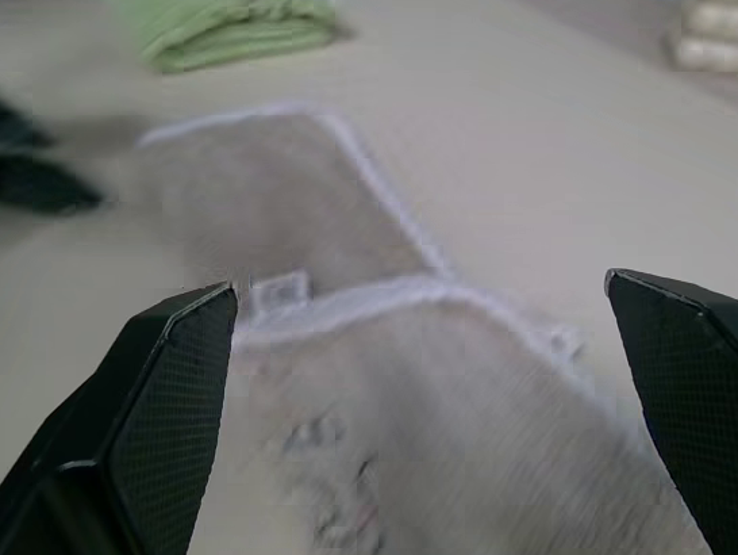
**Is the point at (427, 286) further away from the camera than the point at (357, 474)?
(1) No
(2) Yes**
2

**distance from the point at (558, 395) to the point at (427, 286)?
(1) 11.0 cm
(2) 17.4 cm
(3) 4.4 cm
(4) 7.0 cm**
4

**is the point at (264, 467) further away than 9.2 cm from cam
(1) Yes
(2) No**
1

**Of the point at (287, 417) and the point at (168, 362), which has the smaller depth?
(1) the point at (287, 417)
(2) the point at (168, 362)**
2

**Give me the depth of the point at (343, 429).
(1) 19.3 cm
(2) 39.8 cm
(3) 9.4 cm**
1

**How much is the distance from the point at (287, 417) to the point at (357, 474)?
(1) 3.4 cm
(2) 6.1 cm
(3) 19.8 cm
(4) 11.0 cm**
1

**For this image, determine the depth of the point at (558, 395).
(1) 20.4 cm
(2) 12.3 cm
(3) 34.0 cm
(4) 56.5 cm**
1

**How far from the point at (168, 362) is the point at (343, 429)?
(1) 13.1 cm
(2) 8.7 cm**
1

